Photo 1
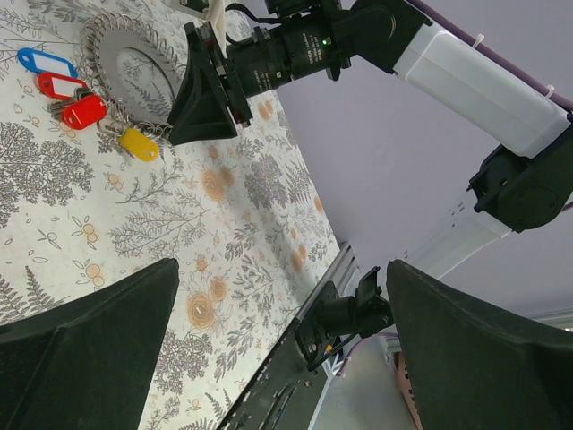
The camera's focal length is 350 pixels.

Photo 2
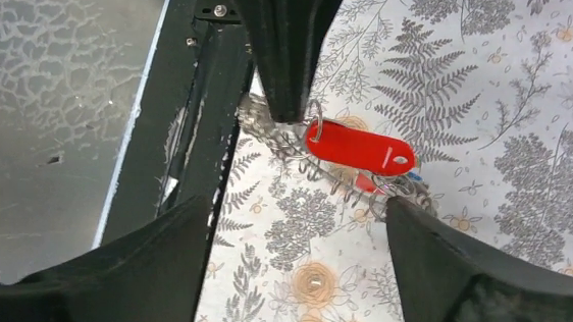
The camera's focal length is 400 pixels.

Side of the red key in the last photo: right.
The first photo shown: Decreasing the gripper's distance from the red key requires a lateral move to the left.
